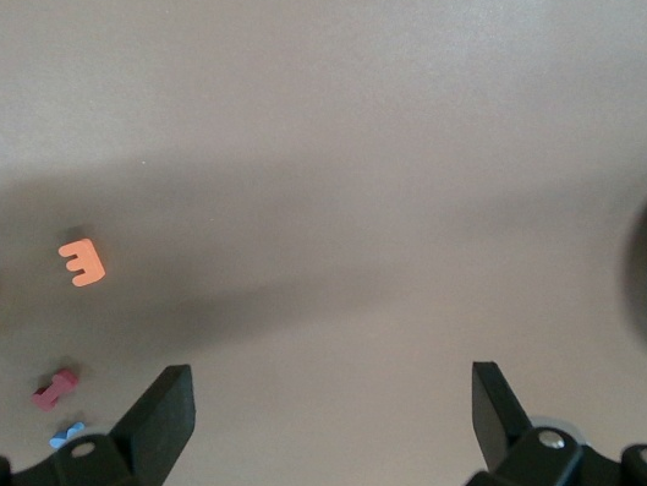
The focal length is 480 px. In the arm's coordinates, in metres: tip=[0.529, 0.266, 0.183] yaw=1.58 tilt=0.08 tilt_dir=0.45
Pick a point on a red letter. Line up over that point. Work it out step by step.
Red letter: at (56, 388)
Where the gripper would land: (337, 233)
Offset right in the picture ≈ -0.210 m
Offset up in the picture ≈ -0.111 m
Picture right, in the arm's axes = (cos(yaw), sin(yaw)) = (cos(1.58), sin(1.58)) = (-0.009, 1.000)
Picture up, in the arm's axes = (-sin(yaw), cos(yaw)) = (-1.000, -0.009)
Move = offset right × picture right + offset up × picture up = -0.210 × (-0.009, 1.000) + (-0.111) × (-1.000, -0.009) = (0.113, -0.209) m
New position = tip + move = (0.529, 0.266) + (0.113, -0.209) = (0.642, 0.057) m
Distance to move = √(0.113² + (-0.209)²) = 0.238 m
Lined up before the move (within 0.02 m)? 0.238 ≥ 0.02, so no
